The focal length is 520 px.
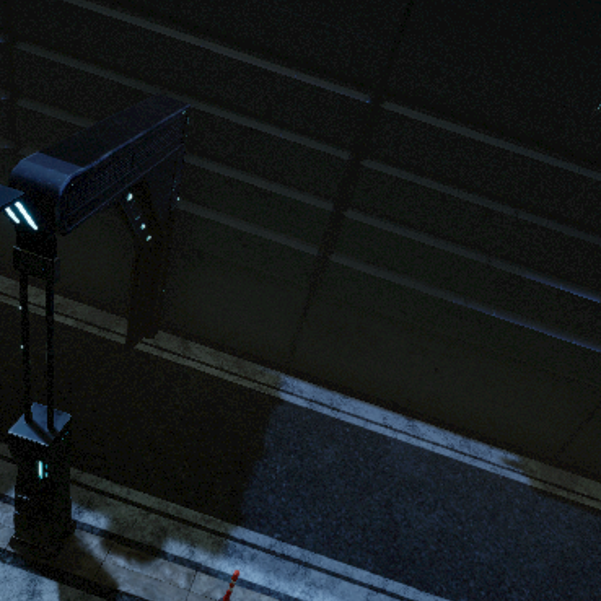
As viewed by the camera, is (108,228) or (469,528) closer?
(469,528)

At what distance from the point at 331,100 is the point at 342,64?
546mm

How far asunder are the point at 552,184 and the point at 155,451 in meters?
7.71

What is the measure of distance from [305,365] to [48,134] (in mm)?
6577

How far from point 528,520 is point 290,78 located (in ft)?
29.1

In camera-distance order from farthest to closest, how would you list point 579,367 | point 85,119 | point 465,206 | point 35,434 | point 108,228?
point 108,228, point 579,367, point 85,119, point 465,206, point 35,434

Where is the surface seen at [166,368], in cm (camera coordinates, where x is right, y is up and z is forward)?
(-262, -133, 1043)

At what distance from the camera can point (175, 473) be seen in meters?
8.73

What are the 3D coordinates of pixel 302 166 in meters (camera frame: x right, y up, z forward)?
(0.04, 2.22, 8.49)

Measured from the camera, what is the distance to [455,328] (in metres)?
9.61

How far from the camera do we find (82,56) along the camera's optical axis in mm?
8288

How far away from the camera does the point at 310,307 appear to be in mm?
10268

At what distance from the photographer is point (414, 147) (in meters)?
7.94

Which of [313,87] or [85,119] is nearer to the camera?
[313,87]

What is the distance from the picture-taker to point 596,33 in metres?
6.81

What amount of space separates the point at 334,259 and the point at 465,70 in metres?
3.72

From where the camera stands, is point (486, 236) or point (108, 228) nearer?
point (486, 236)

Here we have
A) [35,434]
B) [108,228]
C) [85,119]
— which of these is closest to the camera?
[35,434]

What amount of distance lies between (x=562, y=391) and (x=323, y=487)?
5.02 meters

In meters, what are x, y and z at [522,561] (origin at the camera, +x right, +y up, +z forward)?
(3.81, -4.44, 9.11)

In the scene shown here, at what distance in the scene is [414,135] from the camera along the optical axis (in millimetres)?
7844

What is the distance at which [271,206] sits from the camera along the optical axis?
9.00 m

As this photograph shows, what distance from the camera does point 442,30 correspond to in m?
7.16
